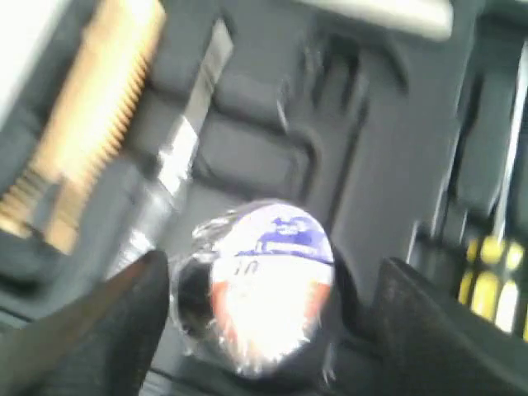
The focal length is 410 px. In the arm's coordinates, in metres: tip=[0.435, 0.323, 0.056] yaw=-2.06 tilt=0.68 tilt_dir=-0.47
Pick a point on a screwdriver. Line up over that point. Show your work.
Screwdriver: at (488, 290)
Spot straight below the gripper: (266, 303)
Offset right in the picture ≈ 0.093 m
Offset up in the picture ≈ 0.006 m
Picture right, in the arm's axes = (cos(yaw), sin(yaw)) = (cos(-2.06), sin(-2.06)) = (-0.470, -0.883)
Picture up, in the arm's axes = (-sin(yaw), cos(yaw)) = (0.883, -0.470)
Move = offset right × picture right + offset up × picture up = 0.093 × (-0.470, -0.883) + 0.006 × (0.883, -0.470) = (-0.038, -0.085) m
New position = tip + move = (0.435, 0.323) + (-0.038, -0.085) = (0.397, 0.238) m
Distance to move = √((-0.038)² + (-0.085)²) = 0.093 m
Lined up already (within 0.02 m)? 0.093 ≥ 0.02, so no
